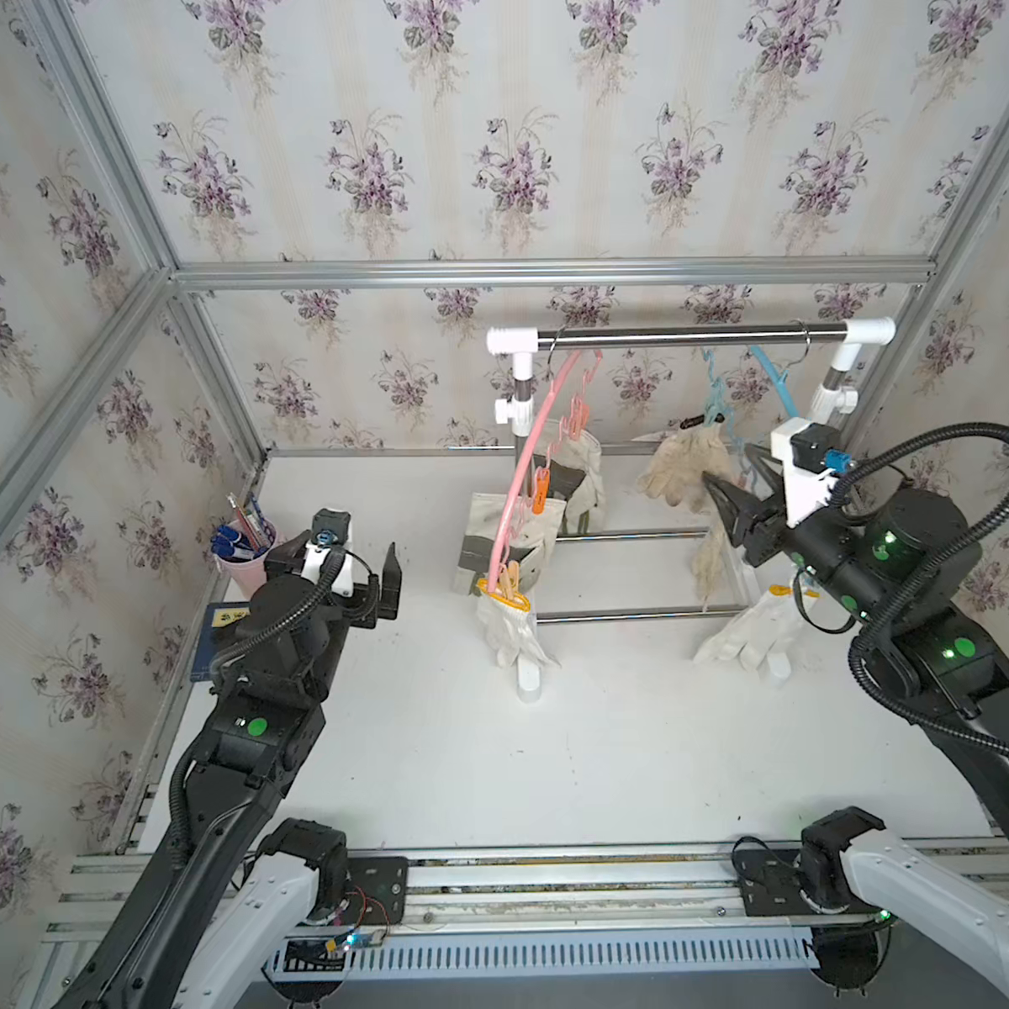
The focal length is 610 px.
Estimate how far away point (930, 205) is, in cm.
91.6
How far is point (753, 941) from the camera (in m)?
0.72
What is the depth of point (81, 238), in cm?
79.8
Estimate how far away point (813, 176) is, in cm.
89.4
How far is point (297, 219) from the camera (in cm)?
92.8
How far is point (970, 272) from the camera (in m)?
0.94
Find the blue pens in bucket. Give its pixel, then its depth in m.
(249, 536), 0.983 m
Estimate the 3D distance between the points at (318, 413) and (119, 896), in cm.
80.4
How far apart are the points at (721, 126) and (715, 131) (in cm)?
0.9
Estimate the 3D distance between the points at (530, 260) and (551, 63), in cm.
26.2
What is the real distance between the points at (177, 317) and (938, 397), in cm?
124.5
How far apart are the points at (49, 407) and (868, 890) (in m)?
1.05
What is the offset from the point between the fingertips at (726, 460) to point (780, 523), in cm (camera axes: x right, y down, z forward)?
2.2, 6.3, -8.5
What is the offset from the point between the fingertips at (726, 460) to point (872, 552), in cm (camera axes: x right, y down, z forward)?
6.8, 8.4, -14.9
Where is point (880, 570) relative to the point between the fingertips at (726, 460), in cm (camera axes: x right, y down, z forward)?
7.4, 9.8, -14.9
